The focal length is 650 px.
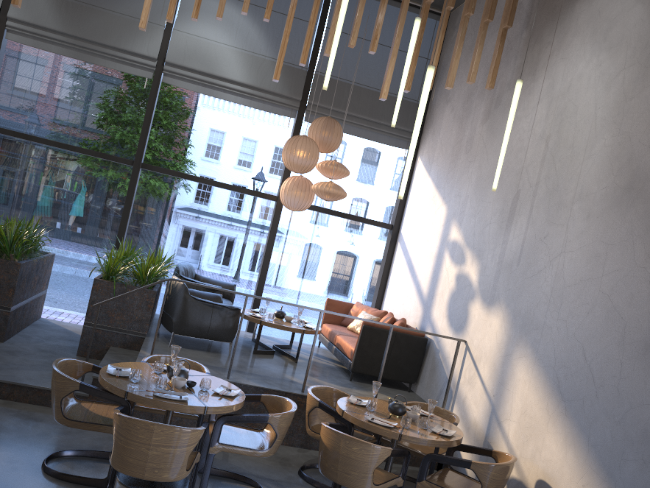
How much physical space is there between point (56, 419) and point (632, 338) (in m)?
4.05

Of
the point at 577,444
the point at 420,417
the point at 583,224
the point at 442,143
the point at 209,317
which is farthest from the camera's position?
the point at 442,143

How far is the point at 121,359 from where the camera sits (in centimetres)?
693

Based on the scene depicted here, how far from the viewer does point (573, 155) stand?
5682 mm

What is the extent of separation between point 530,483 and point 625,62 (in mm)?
3458

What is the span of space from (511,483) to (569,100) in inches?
135

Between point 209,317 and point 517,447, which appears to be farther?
point 209,317

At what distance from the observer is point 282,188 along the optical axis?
8.61m

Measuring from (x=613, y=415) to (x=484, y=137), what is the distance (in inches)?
158

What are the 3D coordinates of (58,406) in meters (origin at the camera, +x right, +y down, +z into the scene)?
(-1.87, 1.14, 4.57)

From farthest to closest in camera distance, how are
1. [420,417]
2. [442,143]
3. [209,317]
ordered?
[442,143]
[209,317]
[420,417]

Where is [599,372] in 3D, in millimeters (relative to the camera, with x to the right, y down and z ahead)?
(1979, 928, 4665)

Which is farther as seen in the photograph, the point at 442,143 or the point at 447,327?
the point at 442,143

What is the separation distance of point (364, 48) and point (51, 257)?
210 inches

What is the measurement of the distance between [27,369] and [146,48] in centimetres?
475

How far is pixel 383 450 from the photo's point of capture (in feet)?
15.1

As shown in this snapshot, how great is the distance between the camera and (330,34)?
6806 millimetres

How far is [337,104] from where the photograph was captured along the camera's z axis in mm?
9628

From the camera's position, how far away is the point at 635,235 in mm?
4634

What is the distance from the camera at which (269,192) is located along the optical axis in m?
26.7

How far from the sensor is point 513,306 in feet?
19.9

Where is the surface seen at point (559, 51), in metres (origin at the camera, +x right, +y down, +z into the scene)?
(2.28, -1.88, 6.37)

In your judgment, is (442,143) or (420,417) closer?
(420,417)
